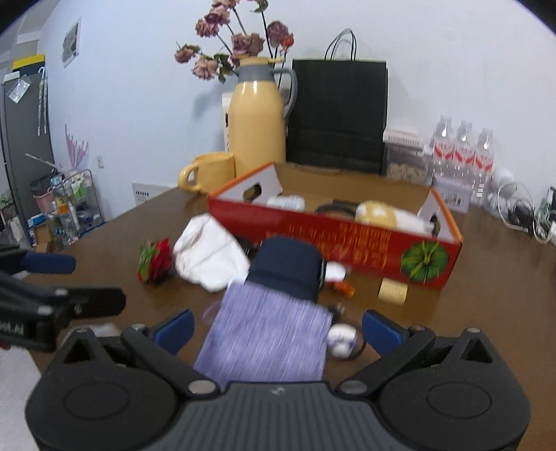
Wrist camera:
what depth is the dark blue roll located at (287, 271) at
I need it in mm.
Answer:
254 mm
depth check: the purple striped pouch located at (268, 340) vs the red strawberry toy located at (155, 260), which is farther
Answer:
the red strawberry toy
Quick one: the small tan block located at (393, 291) or the white cloth located at (209, 253), which is farther out from the camera?
Answer:
the white cloth
What's the camera depth reading for the red cardboard box located at (334, 239) (mm)?
Answer:
299 mm
What's the camera's distance to the spot at pixel (60, 269) (mm)?
Answer:
175 mm
Camera-to-spot at pixel (299, 79) range (mm)?
Answer:
578 mm
The spot at pixel (91, 168) is how far from the camera (mm)?
Answer:
1417 mm
